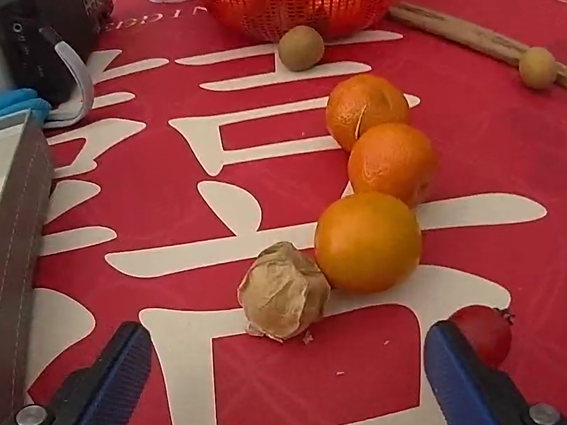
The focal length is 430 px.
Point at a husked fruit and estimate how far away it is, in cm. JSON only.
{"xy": [284, 292], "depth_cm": 12.7}
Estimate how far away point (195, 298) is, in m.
0.154
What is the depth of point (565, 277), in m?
0.145
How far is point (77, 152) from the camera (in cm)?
21.7
